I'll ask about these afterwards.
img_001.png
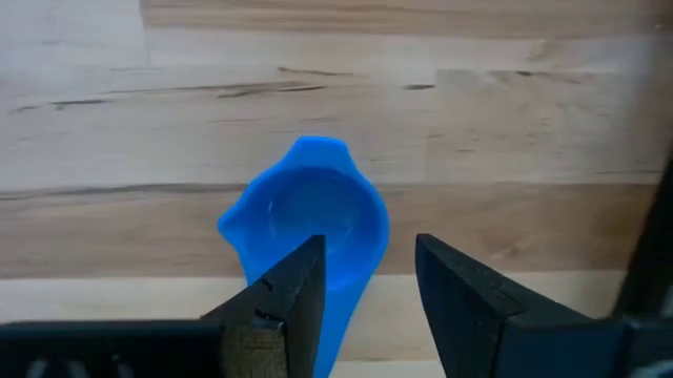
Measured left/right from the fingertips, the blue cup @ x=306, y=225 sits 2.5 centimetres to the left.
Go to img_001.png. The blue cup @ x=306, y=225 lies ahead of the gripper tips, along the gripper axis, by 2.5 centimetres.
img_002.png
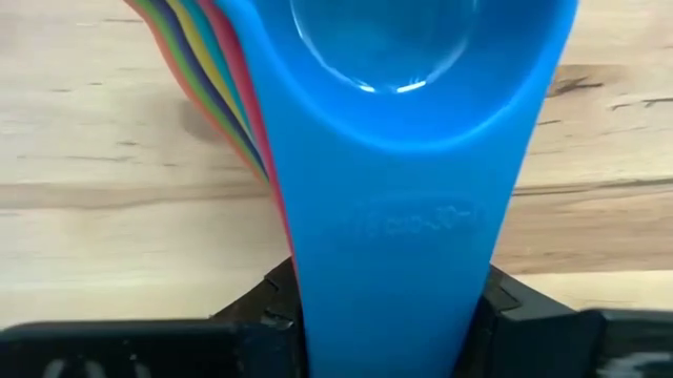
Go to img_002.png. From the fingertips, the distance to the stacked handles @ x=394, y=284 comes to 4.7 centimetres.
